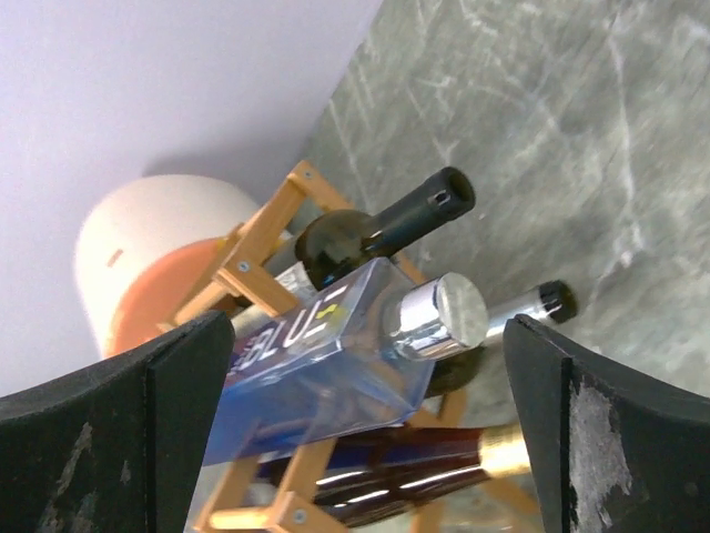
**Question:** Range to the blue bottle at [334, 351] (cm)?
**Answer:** The camera is 21 centimeters from the blue bottle at [334, 351].

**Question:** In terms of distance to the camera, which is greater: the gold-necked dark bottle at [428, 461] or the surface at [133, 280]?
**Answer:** The surface at [133, 280] is the farther one.

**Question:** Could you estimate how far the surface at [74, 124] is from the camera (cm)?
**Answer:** I'd say 51 centimeters.

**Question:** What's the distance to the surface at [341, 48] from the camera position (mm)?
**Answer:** Estimated at 560 millimeters.

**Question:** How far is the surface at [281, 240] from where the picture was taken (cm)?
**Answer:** Looks like 40 centimeters.

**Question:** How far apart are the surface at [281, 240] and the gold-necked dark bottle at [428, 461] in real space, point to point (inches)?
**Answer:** Close to 8 inches.

